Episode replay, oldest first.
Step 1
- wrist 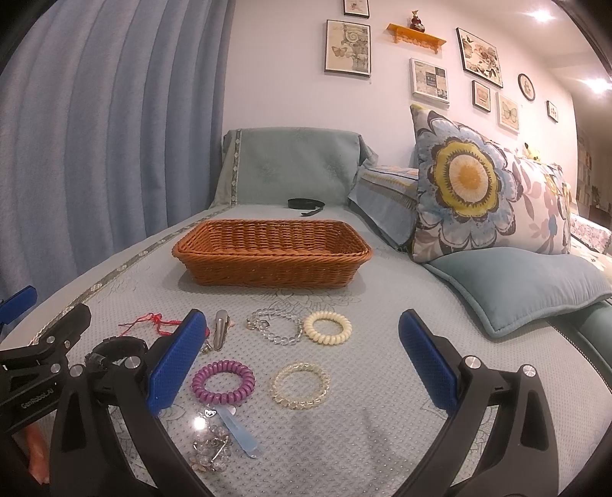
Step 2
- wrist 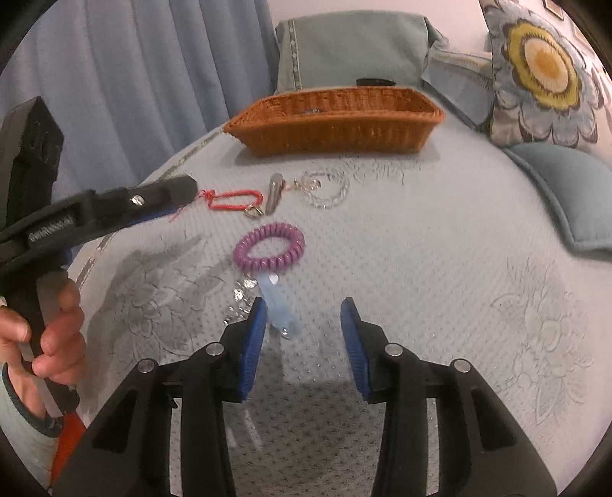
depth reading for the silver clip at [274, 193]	23.5 cm
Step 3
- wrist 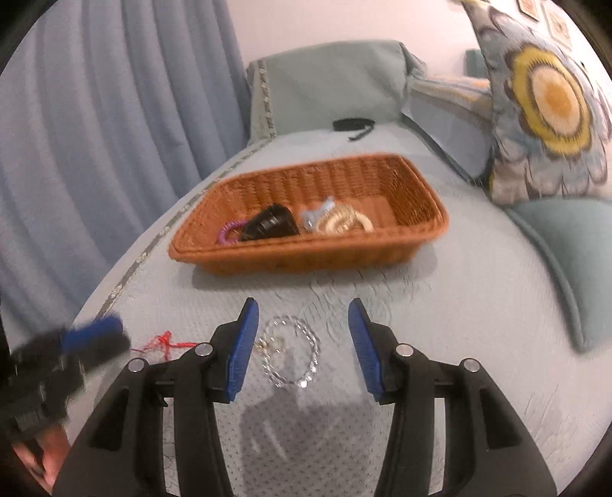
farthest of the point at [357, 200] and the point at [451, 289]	the point at [357, 200]
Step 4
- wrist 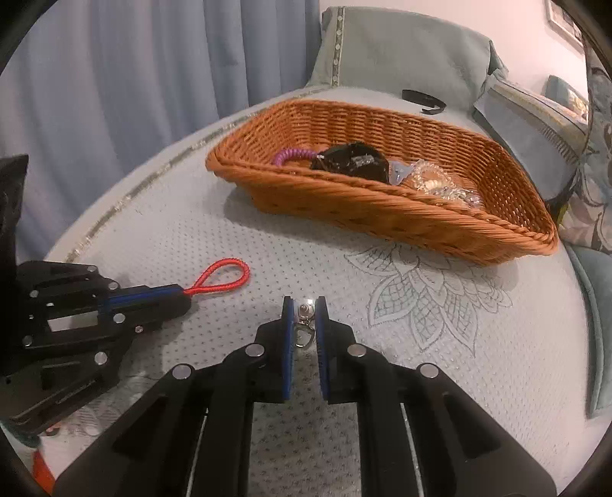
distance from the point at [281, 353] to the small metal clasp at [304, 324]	5.9 cm
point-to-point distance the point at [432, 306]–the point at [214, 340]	14.5 cm
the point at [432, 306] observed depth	14.1 cm
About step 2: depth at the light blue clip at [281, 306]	15.2 cm
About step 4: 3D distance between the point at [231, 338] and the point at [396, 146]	26.7 cm
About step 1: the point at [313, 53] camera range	115.7 cm
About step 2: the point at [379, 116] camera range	21.9 cm
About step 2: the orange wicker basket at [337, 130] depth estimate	25.7 cm
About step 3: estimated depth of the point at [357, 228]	26.4 cm
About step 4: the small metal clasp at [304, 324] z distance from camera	13.6 cm
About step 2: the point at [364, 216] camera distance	19.8 cm
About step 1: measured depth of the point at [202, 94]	99.3 cm
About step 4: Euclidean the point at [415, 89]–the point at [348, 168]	95.5 cm
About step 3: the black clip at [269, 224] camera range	24.0 cm
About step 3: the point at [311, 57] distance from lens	85.4 cm
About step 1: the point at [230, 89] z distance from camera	123.8 cm
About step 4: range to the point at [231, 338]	13.3 cm
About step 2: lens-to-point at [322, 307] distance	14.7 cm
